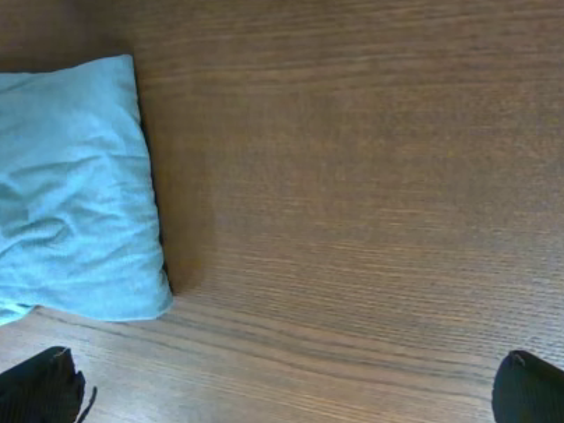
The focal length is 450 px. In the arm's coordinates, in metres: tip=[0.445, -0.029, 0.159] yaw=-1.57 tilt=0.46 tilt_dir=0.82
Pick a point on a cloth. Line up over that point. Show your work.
Cloth: pixel (41, 226)
Spot straight below the gripper: (391, 234)
Error right in the image ≈ -0.215 m
Error up in the image ≈ -0.003 m
Image right, in the arm's axes = (cos(yaw), sin(yaw)) = (cos(-1.57), sin(-1.57)) = (0.001, -1.000)
Image up, in the arm's axes = (-sin(yaw), cos(yaw)) = (1.000, 0.001)
Move = error right × image right + error up × image up = -0.215 × (0.001, -1.000) + (-0.003) × (1.000, 0.001) = (-0.003, 0.215) m
Target = tip + move = (0.445, -0.029) + (-0.003, 0.215) = (0.442, 0.186) m
Length of the move = √((-0.003)² + 0.215²) = 0.215 m
Lined up to begin with (within 0.02 m)? 0.215 ≥ 0.02, so no
